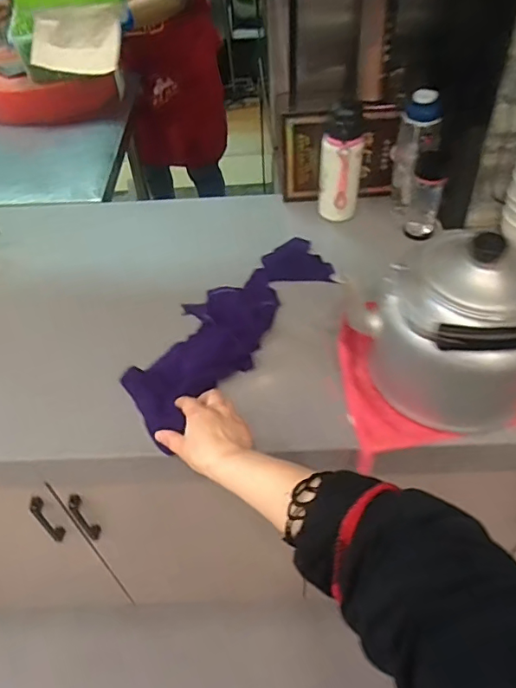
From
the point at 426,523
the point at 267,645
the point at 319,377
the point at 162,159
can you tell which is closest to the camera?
the point at 426,523

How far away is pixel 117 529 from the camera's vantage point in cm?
119.1

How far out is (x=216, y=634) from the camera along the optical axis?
115.9 cm

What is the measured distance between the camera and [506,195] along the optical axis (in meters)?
0.86

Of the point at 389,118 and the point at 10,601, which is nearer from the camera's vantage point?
the point at 389,118

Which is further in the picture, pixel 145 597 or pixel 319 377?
pixel 145 597

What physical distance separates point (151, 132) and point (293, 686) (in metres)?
1.66

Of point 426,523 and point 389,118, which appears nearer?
point 426,523

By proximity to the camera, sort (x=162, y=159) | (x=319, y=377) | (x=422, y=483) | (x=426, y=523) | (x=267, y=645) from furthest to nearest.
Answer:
1. (x=162, y=159)
2. (x=267, y=645)
3. (x=422, y=483)
4. (x=319, y=377)
5. (x=426, y=523)

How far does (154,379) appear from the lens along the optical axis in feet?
2.44

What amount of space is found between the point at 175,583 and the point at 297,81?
3.602 ft

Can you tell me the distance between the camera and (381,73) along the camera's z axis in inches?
35.16

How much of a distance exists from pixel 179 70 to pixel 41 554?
54.52 inches

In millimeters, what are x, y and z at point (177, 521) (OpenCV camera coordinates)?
(-186, 412, 1200)

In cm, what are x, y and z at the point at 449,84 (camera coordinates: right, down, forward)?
(35.6, -48.2, 95.8)

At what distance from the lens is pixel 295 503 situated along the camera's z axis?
1.400ft

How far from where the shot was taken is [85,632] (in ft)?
3.92

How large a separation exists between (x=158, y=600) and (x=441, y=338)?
96.0 cm

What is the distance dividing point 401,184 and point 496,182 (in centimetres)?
15.9

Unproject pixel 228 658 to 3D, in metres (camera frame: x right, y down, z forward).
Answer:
(-0.064, 0.696, 1.143)

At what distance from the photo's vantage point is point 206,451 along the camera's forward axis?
54.3 cm

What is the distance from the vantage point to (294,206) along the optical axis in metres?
1.04

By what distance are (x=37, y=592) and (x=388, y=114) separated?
1255 mm
